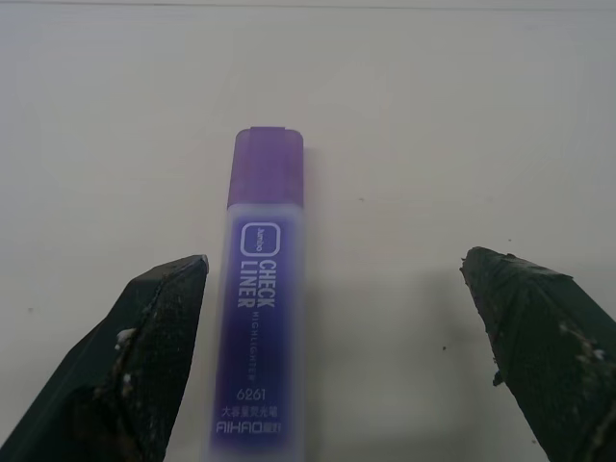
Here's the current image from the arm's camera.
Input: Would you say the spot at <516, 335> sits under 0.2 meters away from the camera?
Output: yes
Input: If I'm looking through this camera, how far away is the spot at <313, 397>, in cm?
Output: about 10.2 centimeters
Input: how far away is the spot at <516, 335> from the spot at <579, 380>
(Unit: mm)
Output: about 17 millimeters
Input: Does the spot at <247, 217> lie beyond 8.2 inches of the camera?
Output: no
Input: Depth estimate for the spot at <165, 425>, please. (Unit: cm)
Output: about 7.1 centimeters
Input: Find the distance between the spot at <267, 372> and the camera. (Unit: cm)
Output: about 8.9 centimeters
